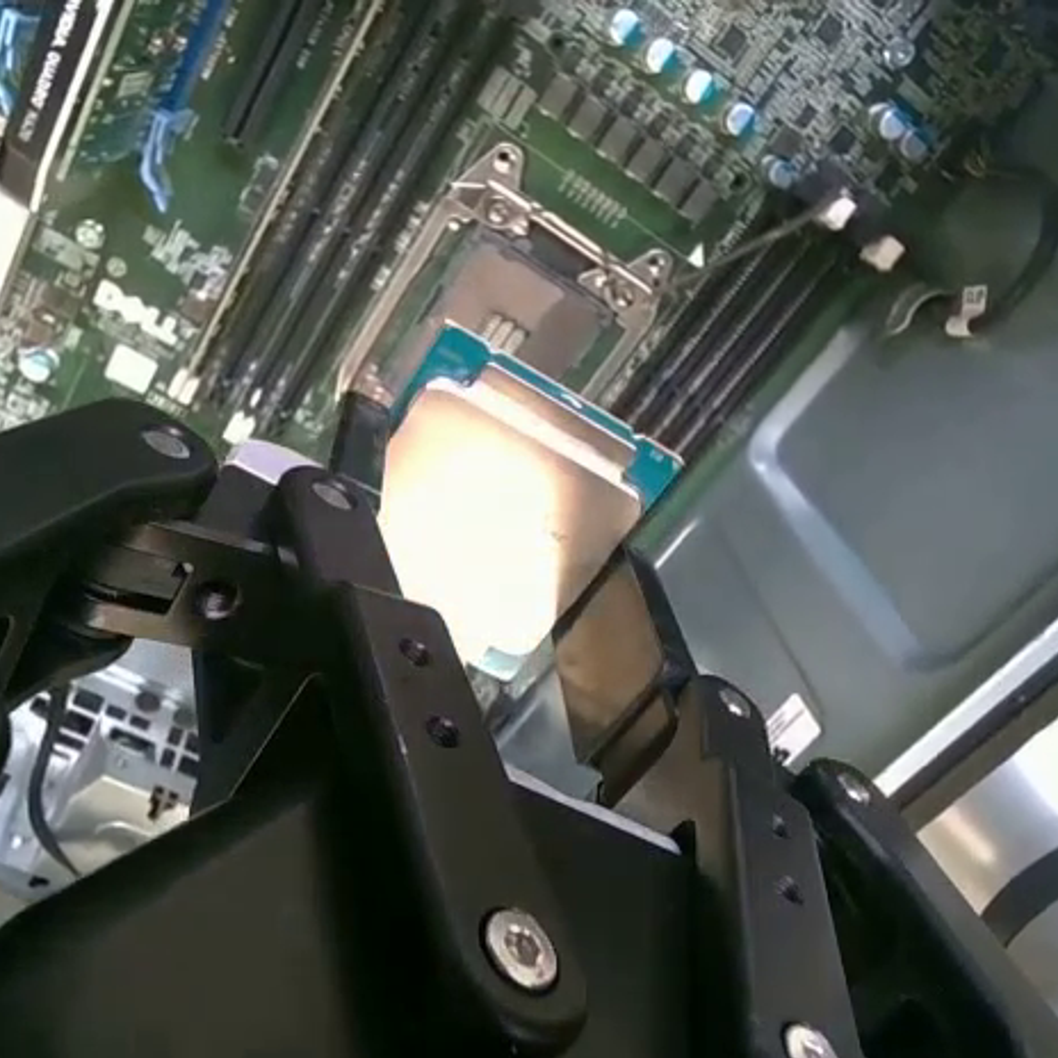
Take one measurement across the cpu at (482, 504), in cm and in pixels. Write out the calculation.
Actual span ≈ 4.1 cm
Endpoints: (388, 446), (596, 574)
Span in pixels = √((596 − 388)² + (574 − 446)²) = 244 px
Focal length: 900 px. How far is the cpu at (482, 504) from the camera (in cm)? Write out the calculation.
Distance = focal length × actual span / span in pixels = 900 × 4.1 / 244 = 15.1 cm
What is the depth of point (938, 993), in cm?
9.2
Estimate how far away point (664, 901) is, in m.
0.085
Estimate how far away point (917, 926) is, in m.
0.096
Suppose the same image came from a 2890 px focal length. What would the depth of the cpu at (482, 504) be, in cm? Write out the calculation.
Distance = focal length × actual span / span in pixels = 2890 × 4.1 / 244 = 48.6 cm
